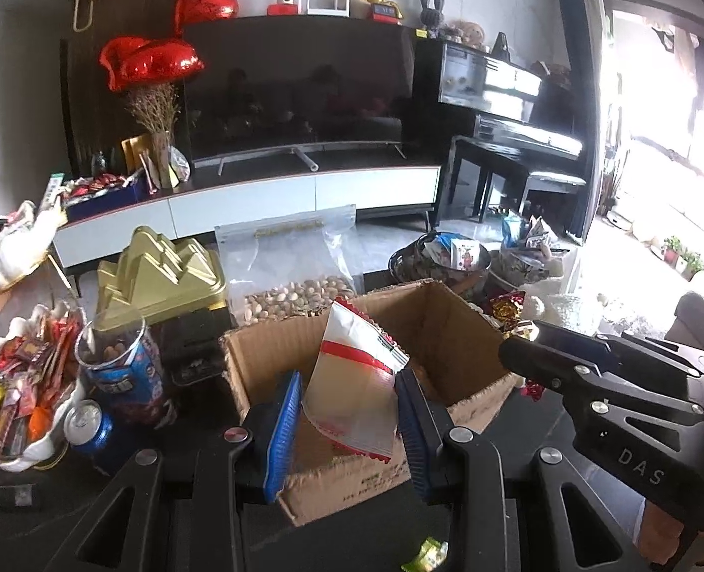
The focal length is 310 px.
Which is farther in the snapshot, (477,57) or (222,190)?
(477,57)

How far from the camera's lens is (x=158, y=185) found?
3.691 feet

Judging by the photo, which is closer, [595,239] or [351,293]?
[351,293]

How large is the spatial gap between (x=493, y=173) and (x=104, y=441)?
205.1cm

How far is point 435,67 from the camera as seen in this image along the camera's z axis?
51.04 inches

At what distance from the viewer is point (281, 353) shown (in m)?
0.29

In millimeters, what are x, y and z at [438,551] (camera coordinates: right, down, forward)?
(88, 263, 212)

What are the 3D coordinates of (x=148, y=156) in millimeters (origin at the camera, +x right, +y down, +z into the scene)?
(-909, -594, 1074)

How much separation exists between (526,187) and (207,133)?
1.70 metres

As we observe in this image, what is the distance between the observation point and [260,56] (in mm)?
1091

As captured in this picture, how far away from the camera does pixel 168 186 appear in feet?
3.73

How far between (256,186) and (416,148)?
0.98m

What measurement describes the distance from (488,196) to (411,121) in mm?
669

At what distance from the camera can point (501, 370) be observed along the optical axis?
26.5cm

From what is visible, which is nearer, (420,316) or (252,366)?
(252,366)

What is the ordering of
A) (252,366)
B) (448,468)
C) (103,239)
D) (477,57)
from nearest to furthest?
(448,468), (252,366), (103,239), (477,57)

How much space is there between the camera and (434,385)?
37.4 centimetres

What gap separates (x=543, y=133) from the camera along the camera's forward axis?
1.41m

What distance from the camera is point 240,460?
0.225ft

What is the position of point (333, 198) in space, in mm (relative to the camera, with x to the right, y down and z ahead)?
(-85, -401, 1375)

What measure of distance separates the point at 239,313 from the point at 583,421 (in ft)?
1.46

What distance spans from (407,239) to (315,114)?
810 millimetres

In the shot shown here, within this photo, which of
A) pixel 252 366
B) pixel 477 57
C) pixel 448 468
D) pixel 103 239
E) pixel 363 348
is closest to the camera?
pixel 448 468
